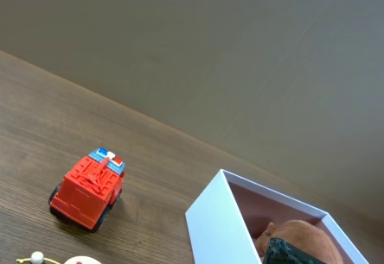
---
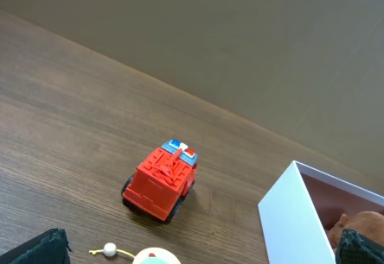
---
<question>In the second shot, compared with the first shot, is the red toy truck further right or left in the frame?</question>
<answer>right</answer>
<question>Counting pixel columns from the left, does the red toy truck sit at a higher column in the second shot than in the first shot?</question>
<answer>yes</answer>
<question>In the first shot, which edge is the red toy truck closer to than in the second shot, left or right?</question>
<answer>left</answer>
